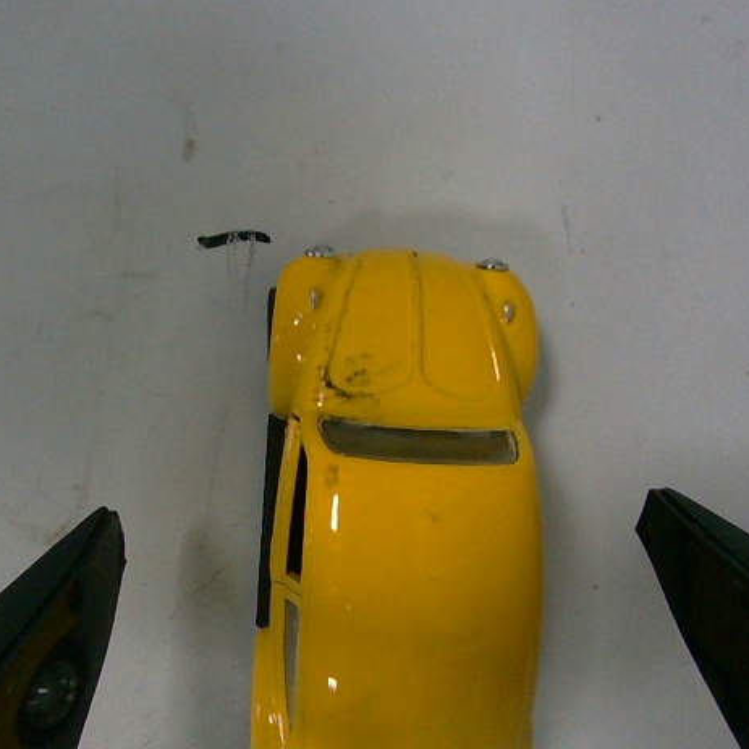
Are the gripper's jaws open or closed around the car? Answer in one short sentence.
The jaws are open, with one on each side of the car.

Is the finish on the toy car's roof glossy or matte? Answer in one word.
Glossy

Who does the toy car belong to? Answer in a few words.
Can't tell from the photo.

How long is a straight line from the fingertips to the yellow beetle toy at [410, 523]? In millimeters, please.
Approximately 11 mm

